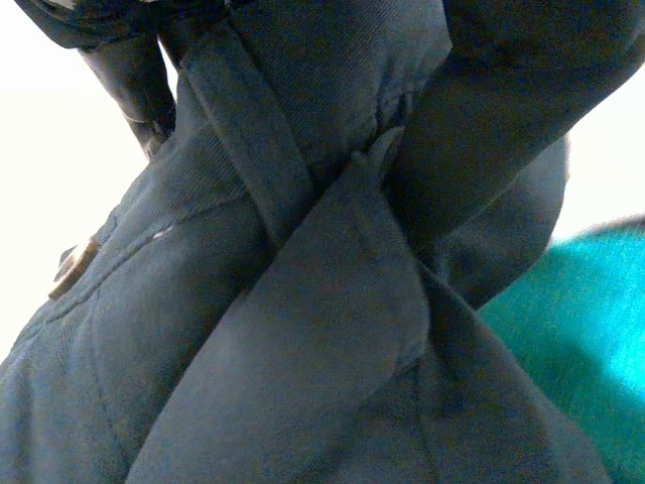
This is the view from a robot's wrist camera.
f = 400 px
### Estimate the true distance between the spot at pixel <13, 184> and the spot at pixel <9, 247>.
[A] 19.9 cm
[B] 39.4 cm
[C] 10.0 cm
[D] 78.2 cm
[C] 10.0 cm

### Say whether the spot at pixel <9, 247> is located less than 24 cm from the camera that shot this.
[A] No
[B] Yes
[A] No

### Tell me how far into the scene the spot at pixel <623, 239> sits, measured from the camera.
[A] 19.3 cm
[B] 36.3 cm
[A] 19.3 cm

